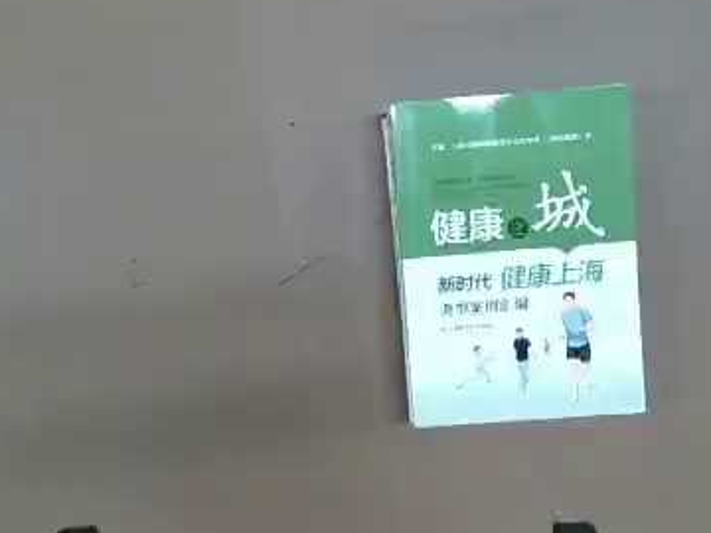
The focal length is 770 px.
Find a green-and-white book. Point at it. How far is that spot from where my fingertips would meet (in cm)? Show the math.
Where the fingertips would meet: at (334, 528), depth ≈ 15.6 cm
Green-and-white book: at (520, 257), depth ≈ 55.8 cm
Forward = object depth - fingertip depth = 55.8 - 15.6 = 40.2 cm
Right of the fingertips ≈ 11.4 cm
Down from the fingertips ≈ -5.6 cm
Total distance = sqrt(forward^2 + right^2 + down^2) = sqrt(40.2^2 + 11.4^2 + (-5.6)^2) = 42.2 cm
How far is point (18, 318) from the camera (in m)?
0.604
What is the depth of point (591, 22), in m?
0.584
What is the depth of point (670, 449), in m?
0.615
